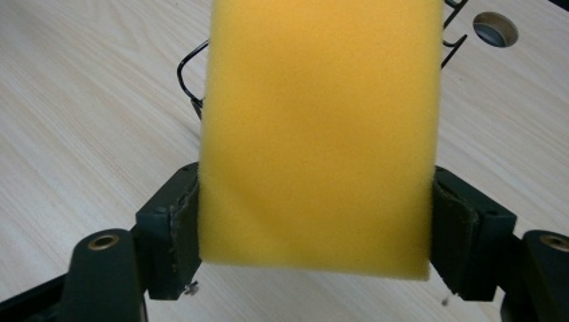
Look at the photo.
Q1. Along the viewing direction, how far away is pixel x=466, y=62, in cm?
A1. 30

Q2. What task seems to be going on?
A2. Moving a sponge with a gripper

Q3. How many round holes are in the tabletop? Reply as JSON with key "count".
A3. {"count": 1}

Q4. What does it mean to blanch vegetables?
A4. Boil briefly, then chill in ice water

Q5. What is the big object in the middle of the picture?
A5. It is a yellow foam sponge.

